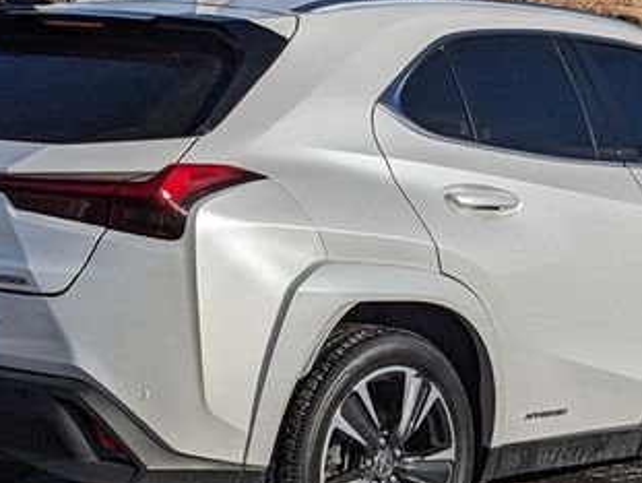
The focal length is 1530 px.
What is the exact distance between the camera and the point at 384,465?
4.40m

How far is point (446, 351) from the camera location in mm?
4581

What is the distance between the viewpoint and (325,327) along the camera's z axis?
413cm

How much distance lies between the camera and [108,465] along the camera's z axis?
399cm

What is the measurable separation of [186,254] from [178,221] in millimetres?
88

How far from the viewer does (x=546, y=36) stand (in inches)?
201

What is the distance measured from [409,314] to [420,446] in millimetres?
399

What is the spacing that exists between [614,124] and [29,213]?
208 cm

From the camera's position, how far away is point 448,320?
4518mm

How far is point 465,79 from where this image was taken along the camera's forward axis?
188 inches

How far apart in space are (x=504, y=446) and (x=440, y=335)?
44cm

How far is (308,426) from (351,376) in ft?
0.62

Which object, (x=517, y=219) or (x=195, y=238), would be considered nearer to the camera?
(x=195, y=238)

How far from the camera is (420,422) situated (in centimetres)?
447

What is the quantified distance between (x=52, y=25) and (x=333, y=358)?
1.34 meters

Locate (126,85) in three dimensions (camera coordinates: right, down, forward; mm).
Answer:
(-543, -436, 4318)

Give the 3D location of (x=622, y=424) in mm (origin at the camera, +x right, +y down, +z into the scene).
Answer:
(992, 602, 5025)

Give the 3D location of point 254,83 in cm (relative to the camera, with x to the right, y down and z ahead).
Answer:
(-18, -44, 428)

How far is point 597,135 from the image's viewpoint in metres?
5.03
